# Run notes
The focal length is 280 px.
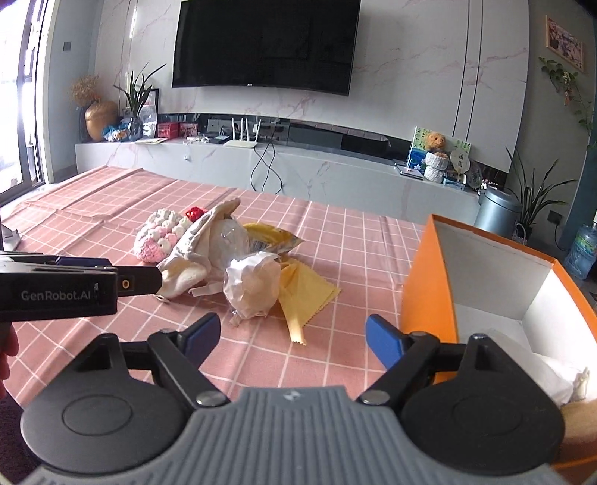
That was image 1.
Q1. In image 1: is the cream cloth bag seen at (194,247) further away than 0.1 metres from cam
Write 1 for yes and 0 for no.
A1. 1

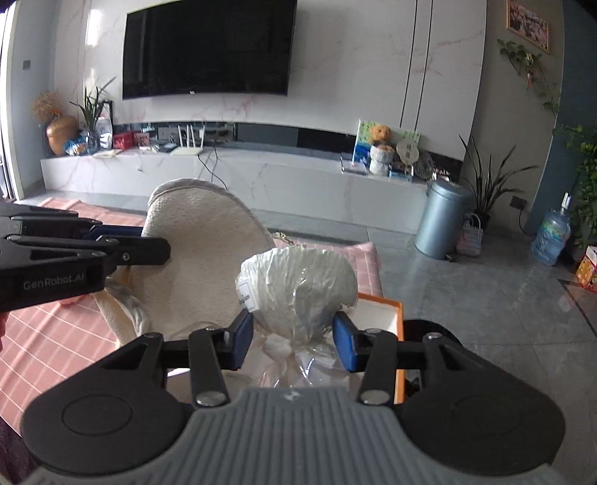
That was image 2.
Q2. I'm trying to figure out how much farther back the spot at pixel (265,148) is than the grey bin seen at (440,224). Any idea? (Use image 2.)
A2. Estimated 0.37 metres.

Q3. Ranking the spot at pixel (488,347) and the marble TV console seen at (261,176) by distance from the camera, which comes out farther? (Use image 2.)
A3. I'd go with the marble TV console seen at (261,176).

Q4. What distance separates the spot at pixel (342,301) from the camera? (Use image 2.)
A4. It's roughly 0.14 metres from the lens.

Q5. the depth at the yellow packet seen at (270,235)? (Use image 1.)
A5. The camera is 0.36 metres from the yellow packet seen at (270,235).

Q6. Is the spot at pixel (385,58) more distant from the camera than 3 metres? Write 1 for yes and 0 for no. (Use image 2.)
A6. 0

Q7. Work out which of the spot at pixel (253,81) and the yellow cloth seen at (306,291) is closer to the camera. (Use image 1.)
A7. Looks like the yellow cloth seen at (306,291).

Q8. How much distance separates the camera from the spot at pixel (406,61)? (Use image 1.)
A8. Somewhere near 1.28 metres.

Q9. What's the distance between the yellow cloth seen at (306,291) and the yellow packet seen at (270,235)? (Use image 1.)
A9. 0.09 metres or so.

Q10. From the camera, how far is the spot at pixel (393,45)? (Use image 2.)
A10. 1.23 metres from the camera.

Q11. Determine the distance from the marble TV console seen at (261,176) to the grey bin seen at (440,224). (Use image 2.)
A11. roughly 1.01 metres

